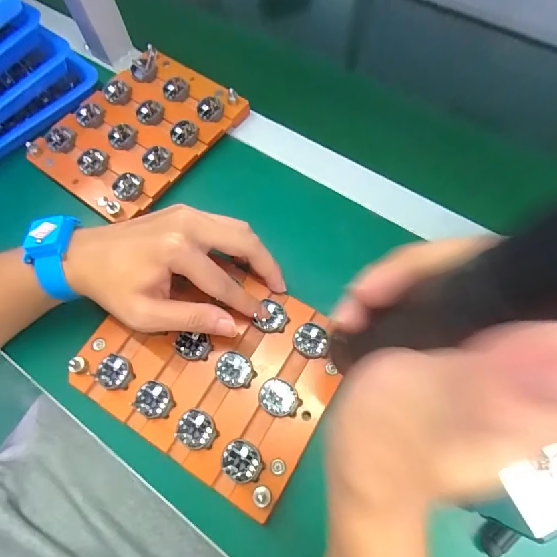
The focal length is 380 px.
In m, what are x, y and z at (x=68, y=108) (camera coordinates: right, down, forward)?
(-0.228, -0.185, 0.414)

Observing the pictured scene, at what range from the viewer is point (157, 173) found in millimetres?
374

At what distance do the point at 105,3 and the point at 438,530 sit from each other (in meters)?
0.67

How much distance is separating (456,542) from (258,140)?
0.41 meters

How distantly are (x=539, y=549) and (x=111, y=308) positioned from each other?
13.29 inches

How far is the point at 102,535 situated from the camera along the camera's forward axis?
34.8 cm

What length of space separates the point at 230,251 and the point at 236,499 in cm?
17.2

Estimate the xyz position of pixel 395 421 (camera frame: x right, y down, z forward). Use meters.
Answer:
(0.032, 0.038, 0.103)

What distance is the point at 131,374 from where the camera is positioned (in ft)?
0.97

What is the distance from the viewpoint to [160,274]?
9.94 inches

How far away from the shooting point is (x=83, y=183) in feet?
1.24

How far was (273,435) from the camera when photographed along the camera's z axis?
0.27 meters

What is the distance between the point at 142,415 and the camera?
0.28 metres

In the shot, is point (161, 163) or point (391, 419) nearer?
point (391, 419)

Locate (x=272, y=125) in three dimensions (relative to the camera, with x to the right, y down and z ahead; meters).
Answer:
(-0.006, -0.169, 0.422)

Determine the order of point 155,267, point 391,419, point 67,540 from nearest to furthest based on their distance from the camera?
point 391,419 < point 155,267 < point 67,540

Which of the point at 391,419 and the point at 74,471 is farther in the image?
the point at 74,471

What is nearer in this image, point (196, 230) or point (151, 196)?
point (196, 230)

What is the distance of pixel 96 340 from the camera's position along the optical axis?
30.7 cm

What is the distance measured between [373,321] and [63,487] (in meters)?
0.37

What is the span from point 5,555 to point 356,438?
1.278 feet

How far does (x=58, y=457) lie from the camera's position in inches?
14.32

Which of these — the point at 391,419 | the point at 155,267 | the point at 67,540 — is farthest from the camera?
the point at 67,540
